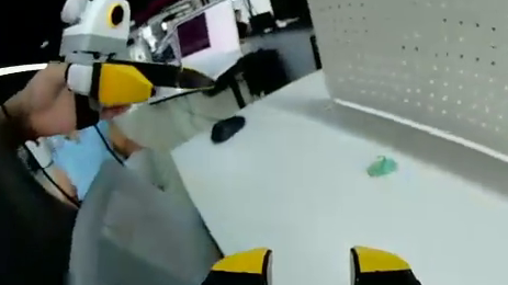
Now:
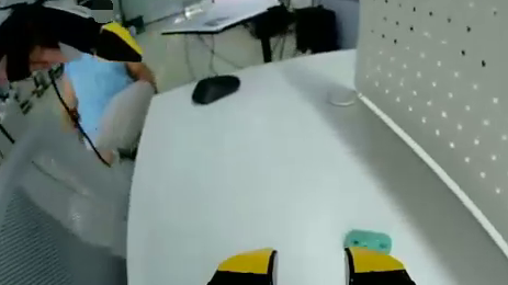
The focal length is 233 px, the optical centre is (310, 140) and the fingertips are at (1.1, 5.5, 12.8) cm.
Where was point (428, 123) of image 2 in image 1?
[409, 100]
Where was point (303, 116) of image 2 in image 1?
[305, 125]
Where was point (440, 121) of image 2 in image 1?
[415, 96]
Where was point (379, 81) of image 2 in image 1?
[350, 85]
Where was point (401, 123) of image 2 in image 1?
[383, 107]
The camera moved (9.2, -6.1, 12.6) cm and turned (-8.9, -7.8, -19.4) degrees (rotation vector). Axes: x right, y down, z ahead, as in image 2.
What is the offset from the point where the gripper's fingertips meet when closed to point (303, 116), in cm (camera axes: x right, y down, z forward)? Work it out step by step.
Same point in image 1: (305, 125)
Lens distortion: small
Without the rotation = (305, 125) rotated by (8.9, 7.8, 19.4) degrees = (348, 93)
Disparity in x = 348 - 303 = 45 px
Pixels from centre = 348 - 310 = 38 px
Depth = (focal length * move right - pixels from centre * move ahead) / disparity = (233 * 9.2 - 38 * 12.6) / 45 = (2143.6 - 478.8) / 45 = 1664.8 / 45 = 37.0 cm
Right of the camera = (x - centre x) * depth / focal length = (303 - 310) * 37.0 / 233 = -1.1 cm
Down from the camera = (y - centre y) * depth / focal length = (116 - 140) * 37.0 / 233 = -3.8 cm
From the fingertips = (right, down, depth) - fingertips = (-1.1, -3.8, 37.0) - (1.1, 5.5, 12.8) = (-2.2, -9.3, 24.2) cm
Would closing now pinch that exact spot? no
